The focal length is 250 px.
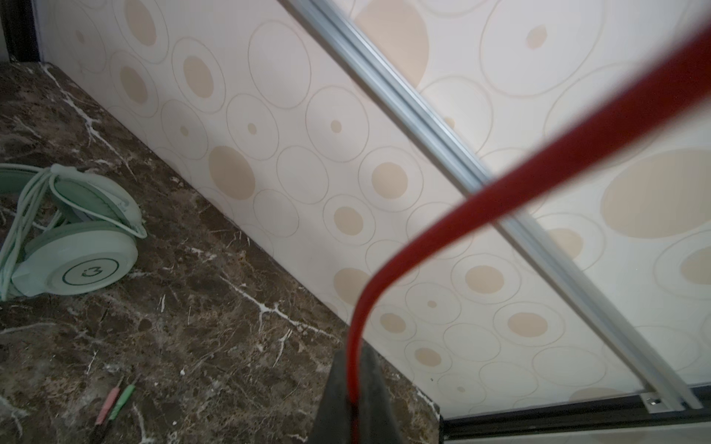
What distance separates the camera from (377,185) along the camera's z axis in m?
0.402

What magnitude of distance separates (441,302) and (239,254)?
16.26 inches

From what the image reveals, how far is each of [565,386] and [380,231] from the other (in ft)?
1.464

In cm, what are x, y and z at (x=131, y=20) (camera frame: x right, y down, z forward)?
(-36.1, -30.0, 40.0)

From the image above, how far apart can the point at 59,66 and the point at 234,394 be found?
0.675m

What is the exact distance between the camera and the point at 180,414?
342mm

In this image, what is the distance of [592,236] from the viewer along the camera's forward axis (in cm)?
33.0

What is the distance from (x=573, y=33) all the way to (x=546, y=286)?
1.038 feet

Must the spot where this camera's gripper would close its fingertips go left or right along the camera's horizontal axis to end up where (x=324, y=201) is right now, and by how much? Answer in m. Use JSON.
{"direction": "left", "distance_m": 0.055}

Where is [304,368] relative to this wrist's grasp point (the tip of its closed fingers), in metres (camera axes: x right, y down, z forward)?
(-0.095, 0.216, 0.382)

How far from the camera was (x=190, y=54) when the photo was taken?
397mm

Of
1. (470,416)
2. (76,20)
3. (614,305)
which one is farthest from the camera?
(470,416)

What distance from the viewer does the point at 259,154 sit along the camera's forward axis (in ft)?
1.474

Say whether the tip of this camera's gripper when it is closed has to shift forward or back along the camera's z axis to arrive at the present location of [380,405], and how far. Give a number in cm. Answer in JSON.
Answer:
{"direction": "back", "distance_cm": 2.9}

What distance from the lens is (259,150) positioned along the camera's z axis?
1.458ft

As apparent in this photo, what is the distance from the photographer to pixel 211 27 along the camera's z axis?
36.5 cm

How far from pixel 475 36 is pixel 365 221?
0.923ft

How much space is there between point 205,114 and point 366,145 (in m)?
0.300

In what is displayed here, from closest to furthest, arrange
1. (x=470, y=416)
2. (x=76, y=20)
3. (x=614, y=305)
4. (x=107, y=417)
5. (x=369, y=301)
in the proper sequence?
(x=369, y=301) → (x=107, y=417) → (x=614, y=305) → (x=76, y=20) → (x=470, y=416)

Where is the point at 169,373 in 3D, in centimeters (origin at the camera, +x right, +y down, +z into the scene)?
(-26.7, 20.7, 35.7)

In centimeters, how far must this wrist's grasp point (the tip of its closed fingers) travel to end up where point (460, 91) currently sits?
31.1

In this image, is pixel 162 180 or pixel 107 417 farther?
pixel 162 180

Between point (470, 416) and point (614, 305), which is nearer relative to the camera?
point (614, 305)

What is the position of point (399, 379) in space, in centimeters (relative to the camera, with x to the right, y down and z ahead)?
(10.7, 36.0, 59.7)

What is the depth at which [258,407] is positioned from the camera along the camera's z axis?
0.400 m

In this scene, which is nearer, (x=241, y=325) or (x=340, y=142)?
(x=340, y=142)

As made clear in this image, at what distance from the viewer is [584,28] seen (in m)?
0.240
